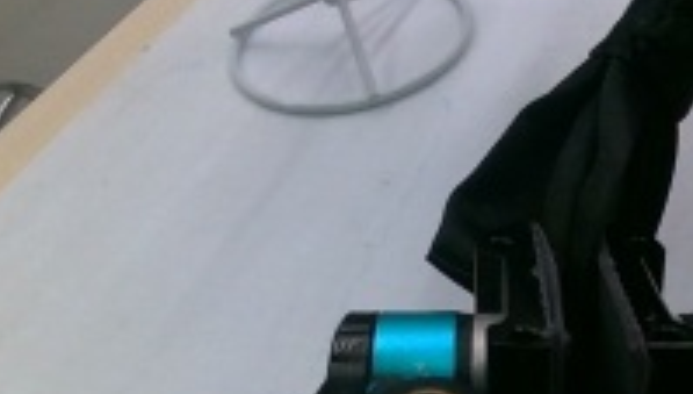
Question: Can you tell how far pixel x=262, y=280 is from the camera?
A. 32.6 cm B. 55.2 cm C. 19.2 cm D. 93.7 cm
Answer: A

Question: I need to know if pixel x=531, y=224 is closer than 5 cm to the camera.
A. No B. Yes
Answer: A

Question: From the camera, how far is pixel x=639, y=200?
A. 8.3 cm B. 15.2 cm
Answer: A

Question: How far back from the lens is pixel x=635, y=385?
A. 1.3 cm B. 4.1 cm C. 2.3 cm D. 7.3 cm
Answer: D

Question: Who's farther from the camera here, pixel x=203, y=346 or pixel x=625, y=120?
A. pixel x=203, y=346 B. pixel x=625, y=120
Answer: A

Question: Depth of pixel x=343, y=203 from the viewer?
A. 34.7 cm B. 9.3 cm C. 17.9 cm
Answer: A

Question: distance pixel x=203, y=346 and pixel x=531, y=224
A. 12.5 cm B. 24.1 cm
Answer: B

